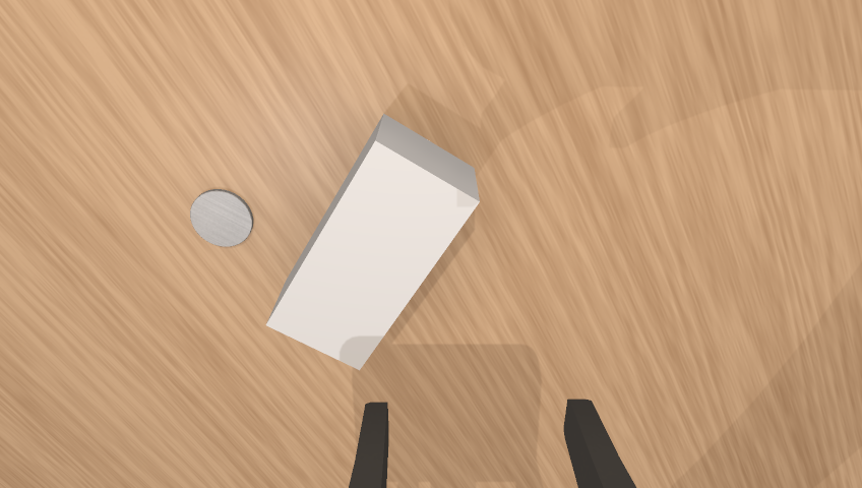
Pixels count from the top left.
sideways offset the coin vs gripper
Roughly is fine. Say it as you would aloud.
Left: eight centimetres
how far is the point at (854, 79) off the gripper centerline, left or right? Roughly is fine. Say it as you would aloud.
Right: twelve centimetres
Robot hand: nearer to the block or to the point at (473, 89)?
The block
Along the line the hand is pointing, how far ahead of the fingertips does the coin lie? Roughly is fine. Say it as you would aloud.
Ten centimetres
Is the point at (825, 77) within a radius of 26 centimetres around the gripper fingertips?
Yes
